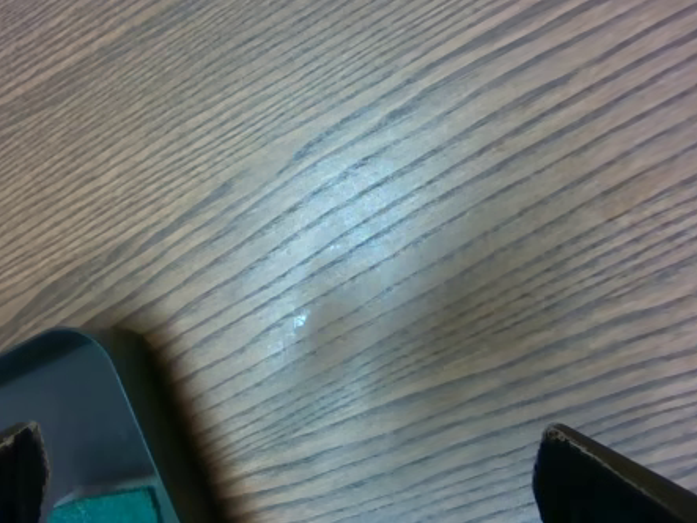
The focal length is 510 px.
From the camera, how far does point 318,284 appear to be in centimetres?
22.8

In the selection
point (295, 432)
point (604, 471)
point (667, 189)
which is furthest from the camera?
point (295, 432)

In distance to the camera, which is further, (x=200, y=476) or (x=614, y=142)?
(x=200, y=476)

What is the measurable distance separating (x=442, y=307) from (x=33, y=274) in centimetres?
20.2

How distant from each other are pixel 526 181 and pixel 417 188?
0.043 metres

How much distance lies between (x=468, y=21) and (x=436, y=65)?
0.069ft

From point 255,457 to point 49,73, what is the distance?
214 mm

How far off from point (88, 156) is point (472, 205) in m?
0.182

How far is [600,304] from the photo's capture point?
0.215 metres

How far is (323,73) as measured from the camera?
0.223 m

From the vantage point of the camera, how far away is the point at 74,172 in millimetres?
239

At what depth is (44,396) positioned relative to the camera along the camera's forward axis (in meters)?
0.243

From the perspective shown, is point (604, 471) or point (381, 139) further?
point (381, 139)

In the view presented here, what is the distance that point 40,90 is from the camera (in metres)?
0.239

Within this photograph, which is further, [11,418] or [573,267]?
[11,418]

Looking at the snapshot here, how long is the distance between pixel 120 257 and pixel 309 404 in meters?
0.115

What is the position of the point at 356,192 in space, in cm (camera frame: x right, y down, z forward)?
(0.3, -3.0, 22.4)

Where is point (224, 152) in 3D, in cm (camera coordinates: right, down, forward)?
(-5.7, -5.0, 23.0)

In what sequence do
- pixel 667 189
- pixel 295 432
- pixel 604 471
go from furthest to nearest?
1. pixel 295 432
2. pixel 667 189
3. pixel 604 471

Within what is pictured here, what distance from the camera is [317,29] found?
0.223m

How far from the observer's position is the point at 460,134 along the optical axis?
0.716 feet

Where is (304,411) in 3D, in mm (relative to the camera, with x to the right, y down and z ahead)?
(-20, 68, 231)

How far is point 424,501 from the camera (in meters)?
0.226
